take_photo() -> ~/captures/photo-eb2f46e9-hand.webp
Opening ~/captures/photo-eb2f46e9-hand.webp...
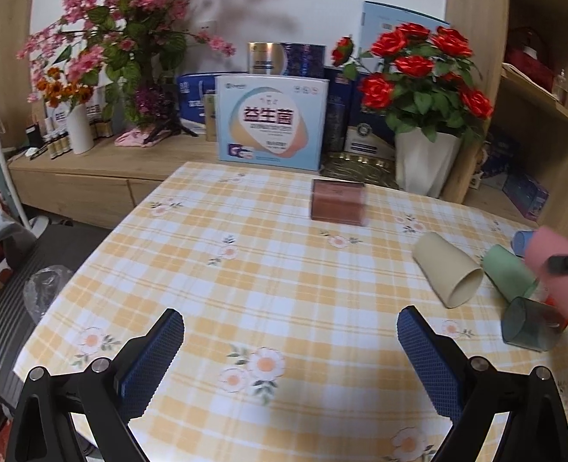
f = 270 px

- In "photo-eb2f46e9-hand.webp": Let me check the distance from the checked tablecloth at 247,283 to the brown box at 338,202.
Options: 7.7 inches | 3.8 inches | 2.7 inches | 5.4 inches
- 7.7 inches
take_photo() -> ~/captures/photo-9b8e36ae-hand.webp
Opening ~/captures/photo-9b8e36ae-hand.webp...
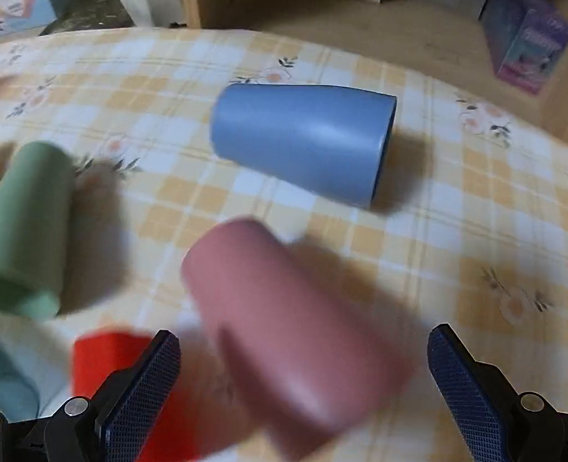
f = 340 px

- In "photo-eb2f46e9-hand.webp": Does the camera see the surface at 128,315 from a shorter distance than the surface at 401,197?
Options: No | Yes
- Yes
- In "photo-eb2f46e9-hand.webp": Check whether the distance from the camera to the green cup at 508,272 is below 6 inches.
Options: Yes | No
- No
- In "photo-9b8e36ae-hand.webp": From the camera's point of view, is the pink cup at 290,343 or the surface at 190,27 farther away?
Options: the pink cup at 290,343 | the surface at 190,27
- the surface at 190,27
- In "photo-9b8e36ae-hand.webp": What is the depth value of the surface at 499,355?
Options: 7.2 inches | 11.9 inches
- 7.2 inches
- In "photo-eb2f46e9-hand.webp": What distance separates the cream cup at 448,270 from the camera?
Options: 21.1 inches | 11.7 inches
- 11.7 inches
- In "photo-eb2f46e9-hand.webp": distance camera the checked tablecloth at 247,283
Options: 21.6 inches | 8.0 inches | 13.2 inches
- 13.2 inches
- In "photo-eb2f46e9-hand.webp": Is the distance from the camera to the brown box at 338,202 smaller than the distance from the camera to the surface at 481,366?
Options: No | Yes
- No
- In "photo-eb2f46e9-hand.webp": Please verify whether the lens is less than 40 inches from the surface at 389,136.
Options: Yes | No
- Yes
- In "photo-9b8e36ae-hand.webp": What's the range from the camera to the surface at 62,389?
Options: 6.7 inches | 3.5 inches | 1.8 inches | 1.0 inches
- 6.7 inches
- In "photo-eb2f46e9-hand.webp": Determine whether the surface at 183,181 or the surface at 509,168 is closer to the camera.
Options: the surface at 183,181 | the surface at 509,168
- the surface at 183,181
